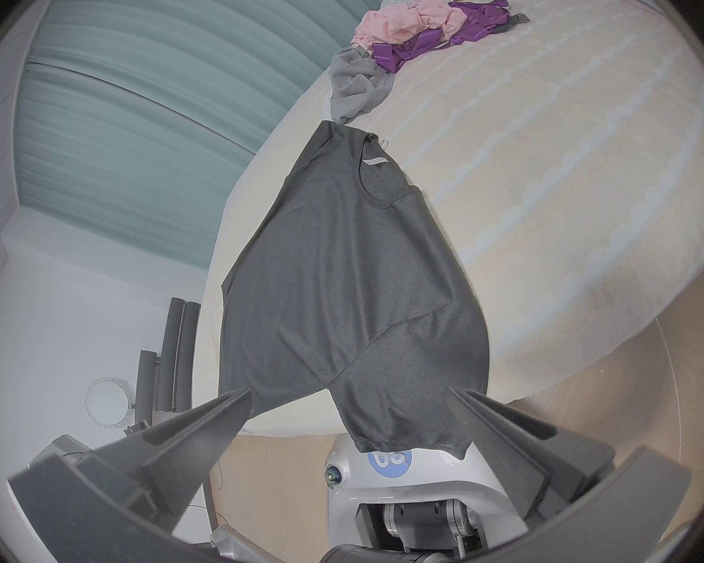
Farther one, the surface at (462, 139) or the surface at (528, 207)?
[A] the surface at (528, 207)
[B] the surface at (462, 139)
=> B
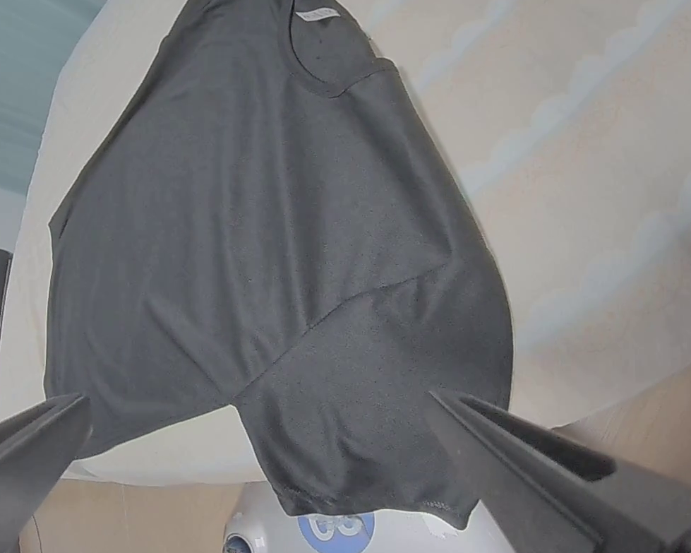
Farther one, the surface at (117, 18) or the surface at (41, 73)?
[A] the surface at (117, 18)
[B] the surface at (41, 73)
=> B
